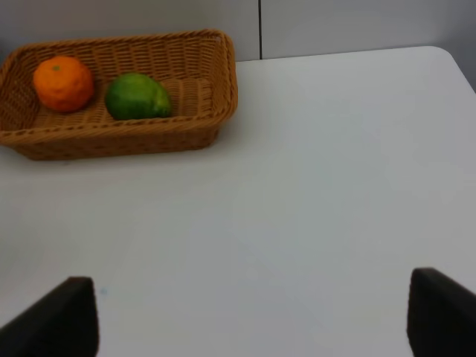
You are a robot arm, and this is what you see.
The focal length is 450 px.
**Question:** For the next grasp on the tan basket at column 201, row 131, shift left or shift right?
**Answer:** Left

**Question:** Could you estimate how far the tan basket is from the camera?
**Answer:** ~20.9 inches

